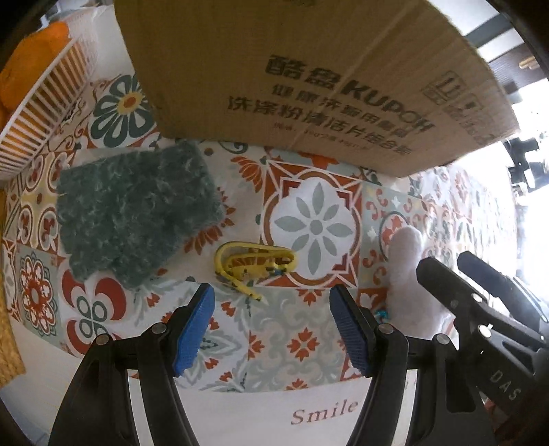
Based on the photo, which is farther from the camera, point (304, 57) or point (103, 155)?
point (103, 155)

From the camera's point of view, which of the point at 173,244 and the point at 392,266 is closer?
the point at 173,244

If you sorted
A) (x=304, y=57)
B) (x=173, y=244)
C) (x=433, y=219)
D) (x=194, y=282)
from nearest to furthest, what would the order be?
(x=304, y=57) → (x=173, y=244) → (x=194, y=282) → (x=433, y=219)

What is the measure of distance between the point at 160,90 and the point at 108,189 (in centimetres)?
7.1

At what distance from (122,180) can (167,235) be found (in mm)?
50

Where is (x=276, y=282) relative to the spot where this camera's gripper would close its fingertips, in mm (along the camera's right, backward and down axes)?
(4, -27, 3)

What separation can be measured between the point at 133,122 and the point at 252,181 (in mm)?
124

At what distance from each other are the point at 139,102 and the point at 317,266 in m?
0.22

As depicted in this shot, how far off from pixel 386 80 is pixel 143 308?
209 mm

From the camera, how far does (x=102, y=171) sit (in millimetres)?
104

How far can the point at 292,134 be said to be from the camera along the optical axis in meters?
0.14

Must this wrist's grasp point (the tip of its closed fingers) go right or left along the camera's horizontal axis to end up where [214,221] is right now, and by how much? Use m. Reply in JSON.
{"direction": "left", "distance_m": 0.035}

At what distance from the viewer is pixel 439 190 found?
21.4 cm

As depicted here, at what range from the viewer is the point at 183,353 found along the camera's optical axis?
0.219ft

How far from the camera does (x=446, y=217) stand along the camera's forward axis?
21.5cm

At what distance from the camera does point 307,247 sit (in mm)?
165

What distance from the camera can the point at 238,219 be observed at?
0.15 m

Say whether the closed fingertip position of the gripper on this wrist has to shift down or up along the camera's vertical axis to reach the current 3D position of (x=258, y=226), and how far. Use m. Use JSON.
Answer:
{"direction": "up", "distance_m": 0.040}

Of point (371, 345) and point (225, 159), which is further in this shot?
point (225, 159)

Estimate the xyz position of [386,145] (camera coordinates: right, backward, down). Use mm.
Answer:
(83, -128, -64)

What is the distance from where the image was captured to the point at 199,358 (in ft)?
0.46

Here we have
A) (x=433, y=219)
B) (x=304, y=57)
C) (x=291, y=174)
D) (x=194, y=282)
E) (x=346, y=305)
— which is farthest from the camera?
(x=433, y=219)

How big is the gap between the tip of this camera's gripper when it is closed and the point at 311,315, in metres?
0.06

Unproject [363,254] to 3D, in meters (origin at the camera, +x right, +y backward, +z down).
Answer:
(0.082, -0.177, 0.019)

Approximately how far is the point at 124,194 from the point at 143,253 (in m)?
0.04

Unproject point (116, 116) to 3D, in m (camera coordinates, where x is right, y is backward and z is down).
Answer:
(-0.145, -0.133, -0.109)

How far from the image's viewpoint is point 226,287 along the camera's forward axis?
149 millimetres
